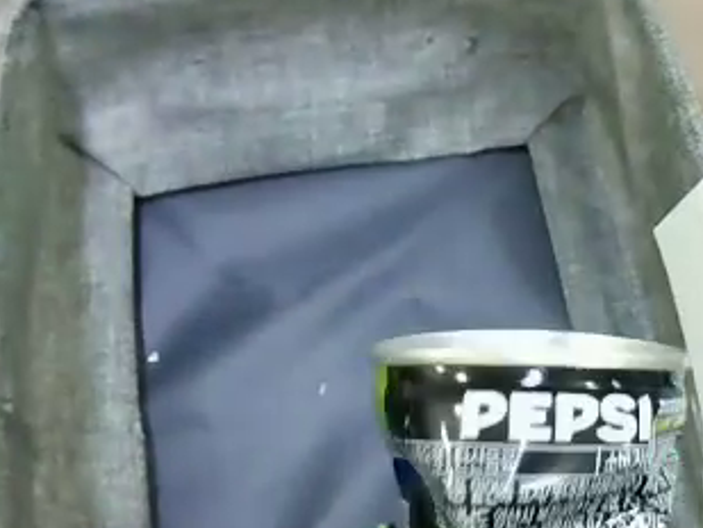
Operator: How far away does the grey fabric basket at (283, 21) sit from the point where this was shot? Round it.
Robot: 31 cm
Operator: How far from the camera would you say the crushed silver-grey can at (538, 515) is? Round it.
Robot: 11 cm
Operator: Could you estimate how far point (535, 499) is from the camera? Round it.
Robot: 11 cm
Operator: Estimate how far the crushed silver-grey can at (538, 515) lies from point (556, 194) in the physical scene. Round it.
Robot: 23 cm
